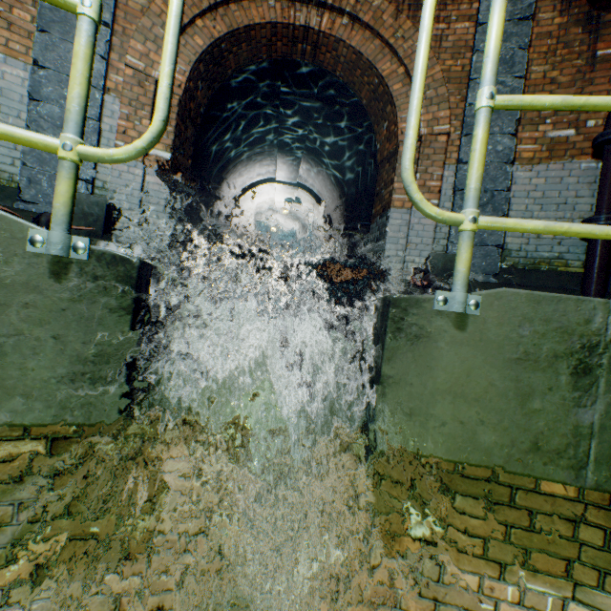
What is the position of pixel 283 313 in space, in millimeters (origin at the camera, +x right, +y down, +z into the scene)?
(-171, 62, 2328)

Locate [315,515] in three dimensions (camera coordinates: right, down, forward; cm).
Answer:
(5, 105, 153)

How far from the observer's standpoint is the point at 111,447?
1.39 meters

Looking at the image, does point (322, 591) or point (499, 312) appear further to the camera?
point (322, 591)

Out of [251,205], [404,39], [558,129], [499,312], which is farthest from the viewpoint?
[251,205]

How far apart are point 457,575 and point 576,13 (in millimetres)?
6492

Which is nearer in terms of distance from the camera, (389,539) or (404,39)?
(389,539)

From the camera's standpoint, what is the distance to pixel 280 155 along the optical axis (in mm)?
9953

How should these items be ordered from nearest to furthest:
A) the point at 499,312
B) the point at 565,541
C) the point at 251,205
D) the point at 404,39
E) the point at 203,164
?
the point at 499,312, the point at 565,541, the point at 404,39, the point at 203,164, the point at 251,205

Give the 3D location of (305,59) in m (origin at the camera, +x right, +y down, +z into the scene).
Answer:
(0.01, -4.23, 5.26)

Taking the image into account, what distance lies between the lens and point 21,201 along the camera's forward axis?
3467mm

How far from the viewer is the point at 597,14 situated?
157 inches

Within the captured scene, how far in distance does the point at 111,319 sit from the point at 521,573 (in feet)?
6.95

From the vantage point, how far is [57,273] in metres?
1.02

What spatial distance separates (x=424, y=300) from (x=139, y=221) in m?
4.20

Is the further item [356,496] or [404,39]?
[404,39]

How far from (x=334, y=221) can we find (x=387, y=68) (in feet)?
24.5

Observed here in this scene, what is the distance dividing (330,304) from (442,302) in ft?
9.90

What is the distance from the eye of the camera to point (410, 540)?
1525mm

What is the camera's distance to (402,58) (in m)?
4.50

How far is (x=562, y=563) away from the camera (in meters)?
1.41

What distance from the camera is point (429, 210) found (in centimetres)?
115

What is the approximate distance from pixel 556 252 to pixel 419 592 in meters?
4.29
